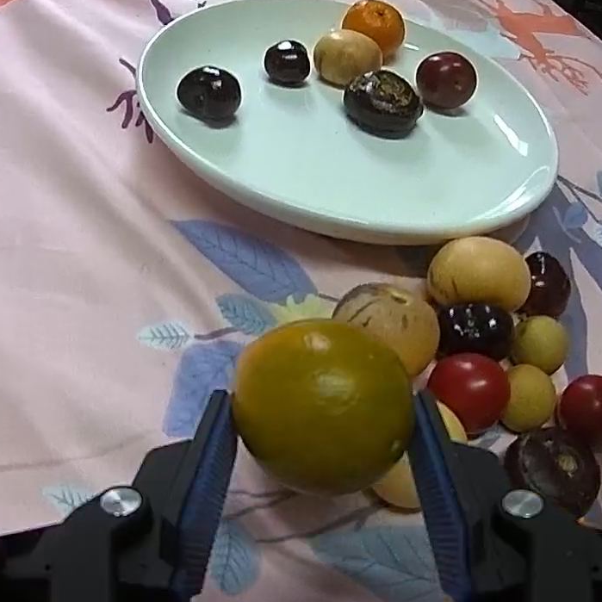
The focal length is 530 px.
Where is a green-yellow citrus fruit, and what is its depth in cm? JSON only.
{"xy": [321, 418], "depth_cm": 10.0}
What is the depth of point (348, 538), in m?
0.16
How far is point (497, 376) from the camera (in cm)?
18.8
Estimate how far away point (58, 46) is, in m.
0.34
